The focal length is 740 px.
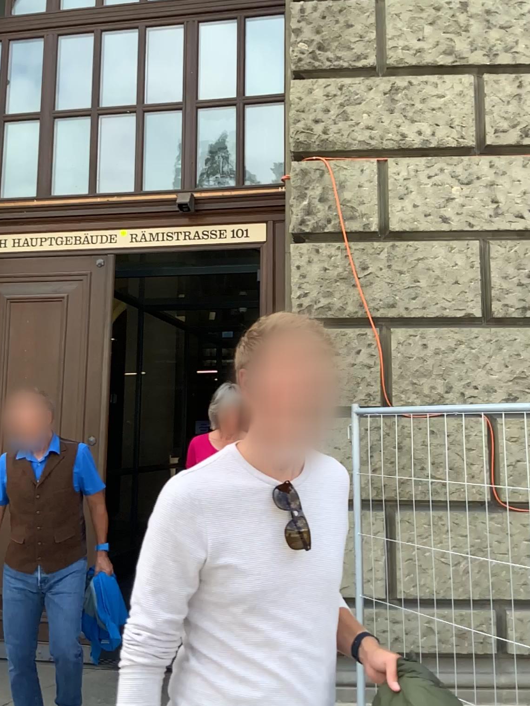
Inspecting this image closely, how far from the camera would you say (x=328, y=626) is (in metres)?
1.61

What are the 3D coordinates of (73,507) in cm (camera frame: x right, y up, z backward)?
(-95, -77, -377)

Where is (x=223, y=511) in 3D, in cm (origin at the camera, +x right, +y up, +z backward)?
(-8, -32, -154)

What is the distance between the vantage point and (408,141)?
4.31 meters

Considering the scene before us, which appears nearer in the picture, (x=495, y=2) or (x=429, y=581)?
(x=429, y=581)

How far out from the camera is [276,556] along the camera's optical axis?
5.09 feet

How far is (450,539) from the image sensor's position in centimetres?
400

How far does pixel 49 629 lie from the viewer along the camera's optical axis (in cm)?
374

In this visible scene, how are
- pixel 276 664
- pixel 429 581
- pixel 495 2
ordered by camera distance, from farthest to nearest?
pixel 495 2 > pixel 429 581 > pixel 276 664

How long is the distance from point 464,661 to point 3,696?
2849 millimetres

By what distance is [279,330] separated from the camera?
158cm

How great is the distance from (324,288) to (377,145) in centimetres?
92

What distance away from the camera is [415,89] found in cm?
434

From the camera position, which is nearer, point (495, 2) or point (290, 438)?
point (290, 438)

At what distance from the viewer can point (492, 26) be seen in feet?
14.3

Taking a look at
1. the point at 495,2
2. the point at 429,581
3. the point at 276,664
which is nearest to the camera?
the point at 276,664

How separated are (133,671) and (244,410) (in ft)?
1.81

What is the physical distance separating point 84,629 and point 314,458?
2.62 metres

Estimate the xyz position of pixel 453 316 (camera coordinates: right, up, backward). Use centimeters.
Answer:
(107, 21, -416)

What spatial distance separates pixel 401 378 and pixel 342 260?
0.76 m

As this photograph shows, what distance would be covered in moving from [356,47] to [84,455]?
2841 mm

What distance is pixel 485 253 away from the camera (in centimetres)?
419
